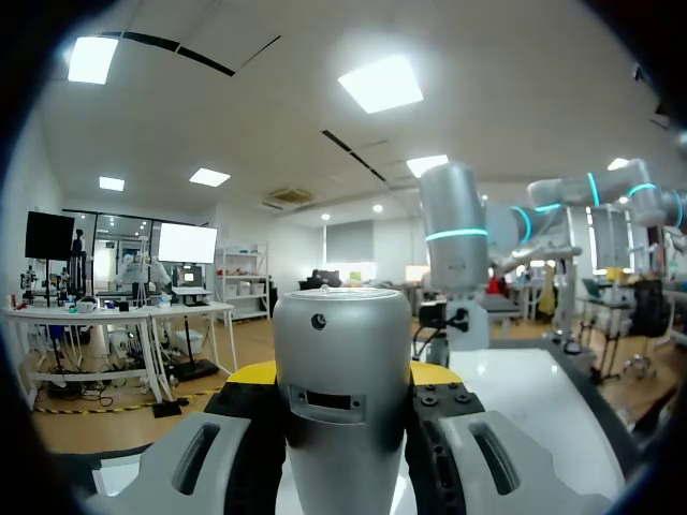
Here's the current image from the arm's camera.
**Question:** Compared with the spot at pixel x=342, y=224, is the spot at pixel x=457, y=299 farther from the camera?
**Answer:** no

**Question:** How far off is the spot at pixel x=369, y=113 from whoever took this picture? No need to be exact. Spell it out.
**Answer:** one hundred eighty-eight centimetres

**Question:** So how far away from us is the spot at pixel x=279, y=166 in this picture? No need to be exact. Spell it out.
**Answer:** three hundred twelve centimetres

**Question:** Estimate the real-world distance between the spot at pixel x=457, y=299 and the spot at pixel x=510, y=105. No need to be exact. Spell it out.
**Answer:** two hundred fifty-one centimetres

